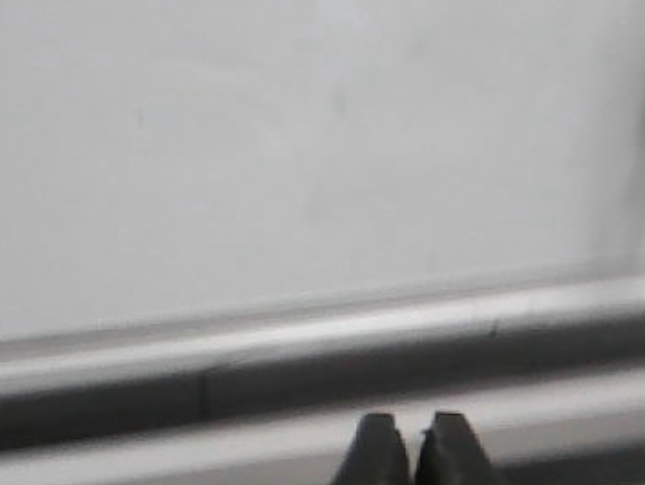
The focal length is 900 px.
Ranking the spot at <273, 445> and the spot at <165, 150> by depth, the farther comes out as the spot at <273, 445>.
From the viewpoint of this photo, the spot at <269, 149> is 26.4cm away.
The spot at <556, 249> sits 29.5cm from the camera.
